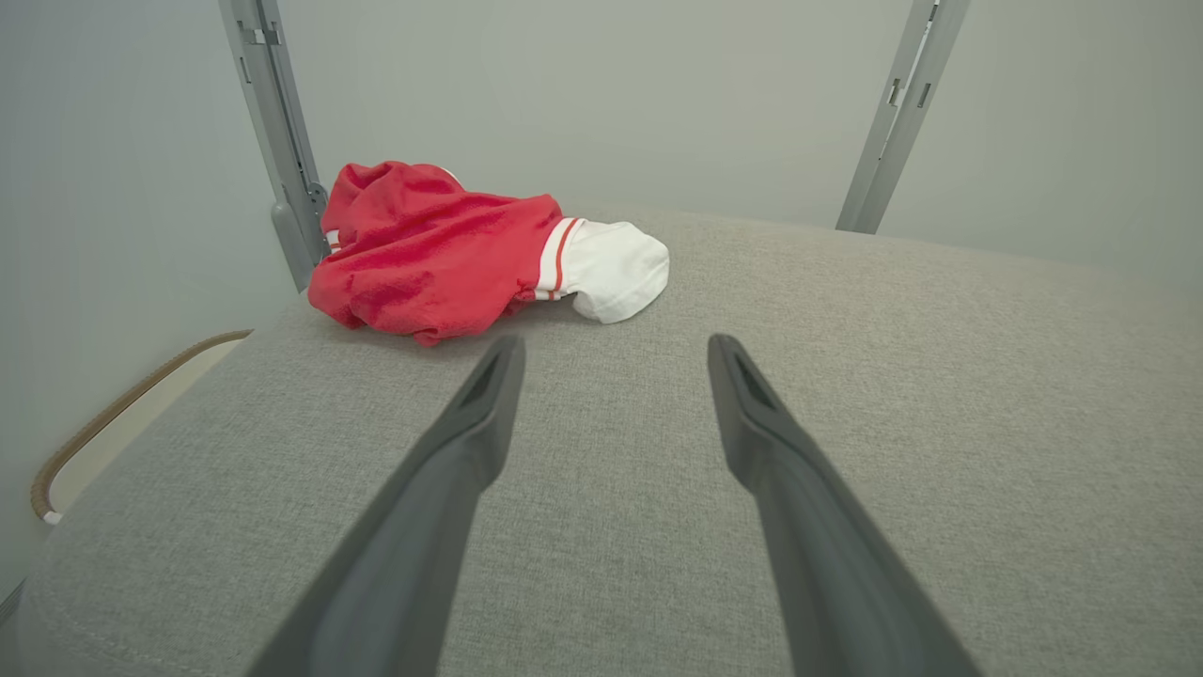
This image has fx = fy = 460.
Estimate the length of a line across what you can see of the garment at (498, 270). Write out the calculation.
True span ≈ 25.2 cm
Edge pixels: (324, 230), (645, 305)
Span in pixels = √((645 - 324)² + (305 - 230)²) = 330 px
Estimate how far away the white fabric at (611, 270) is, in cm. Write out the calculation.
True span ≈ 9.2 cm
Edge pixels: (544, 245), (661, 290)
Span in pixels = √((661 - 544)² + (290 - 245)²) = 125 px
Distance = focal length × true span / span in pixels = 460 × 9.2 / 125 = 33.9 cm
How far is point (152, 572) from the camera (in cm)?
18.4
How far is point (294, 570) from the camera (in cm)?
18.8
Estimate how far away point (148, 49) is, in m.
0.493
